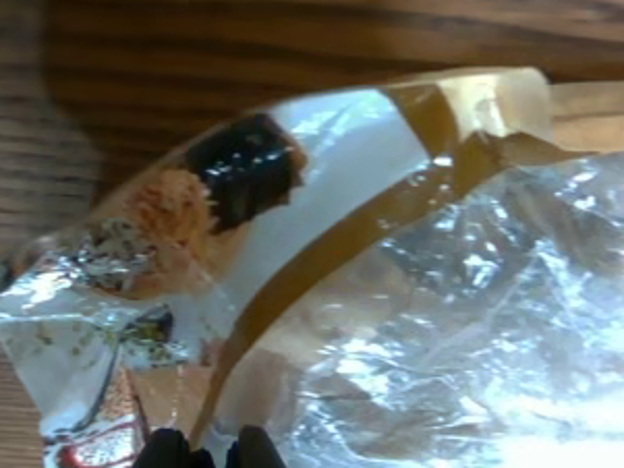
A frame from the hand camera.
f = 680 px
I'm trying to figure out if the point at (579, 348) or the point at (285, 21) is closer to the camera. Which?
Options: the point at (579, 348) | the point at (285, 21)
the point at (285, 21)
Quick one: depth of the point at (444, 129)?
Options: 21.3 cm | 10.6 cm
10.6 cm
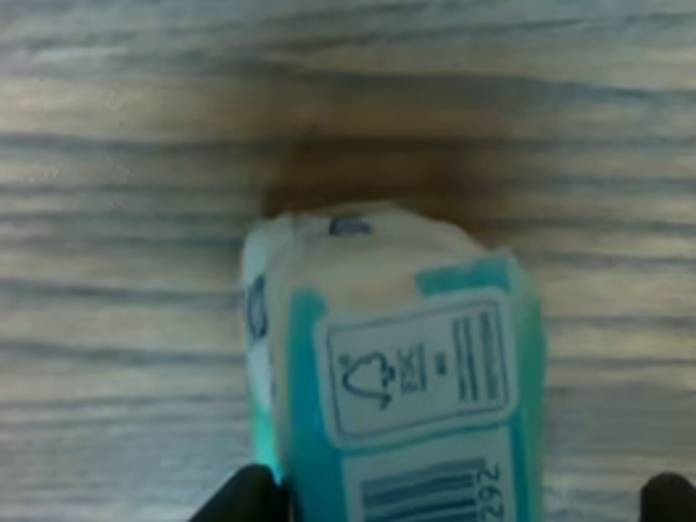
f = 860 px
I'm trying to figure out if the point at (473, 436) or the point at (536, 272) is closer to the camera. Which?
Options: the point at (536, 272) | the point at (473, 436)
the point at (473, 436)
Quick one: depth of the point at (27, 515)?
Options: 20.8 cm | 14.5 cm
14.5 cm
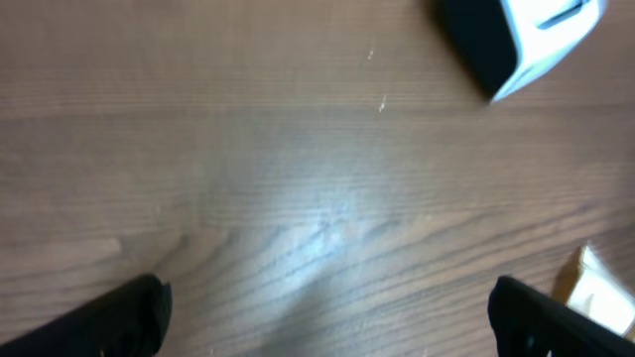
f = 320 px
Quick one: depth of the point at (607, 75)?
Options: 51.6 cm | 80.8 cm | 33.0 cm
33.0 cm
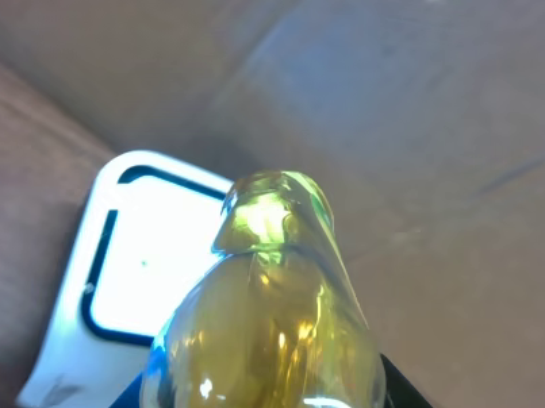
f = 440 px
Quick one: depth of the point at (203, 38)?
Options: 34.7 cm | 24.7 cm | 48.7 cm
24.7 cm
